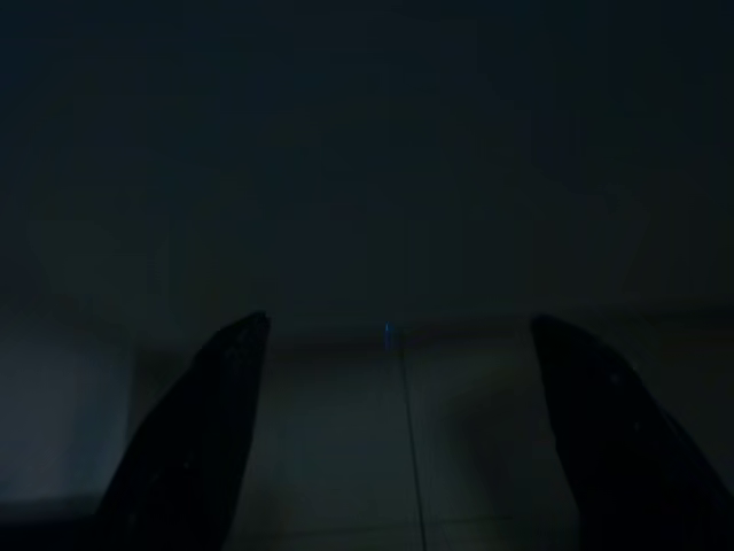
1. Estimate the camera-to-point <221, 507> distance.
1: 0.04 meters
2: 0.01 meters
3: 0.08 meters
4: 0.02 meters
3: 0.08 meters
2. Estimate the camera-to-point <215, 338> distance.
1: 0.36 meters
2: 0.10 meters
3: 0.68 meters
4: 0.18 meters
2: 0.10 meters
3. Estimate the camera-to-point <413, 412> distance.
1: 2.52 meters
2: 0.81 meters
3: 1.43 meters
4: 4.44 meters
2: 0.81 meters
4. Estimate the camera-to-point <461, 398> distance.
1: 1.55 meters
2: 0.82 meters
2: 0.82 meters
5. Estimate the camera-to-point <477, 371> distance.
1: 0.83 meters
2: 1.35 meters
1: 0.83 meters
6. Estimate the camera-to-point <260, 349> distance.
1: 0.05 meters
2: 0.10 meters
2: 0.10 meters
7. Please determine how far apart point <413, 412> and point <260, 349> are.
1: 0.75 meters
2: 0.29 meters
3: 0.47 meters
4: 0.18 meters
1: 0.75 meters
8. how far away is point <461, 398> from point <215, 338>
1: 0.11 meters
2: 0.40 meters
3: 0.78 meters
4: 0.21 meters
3: 0.78 meters
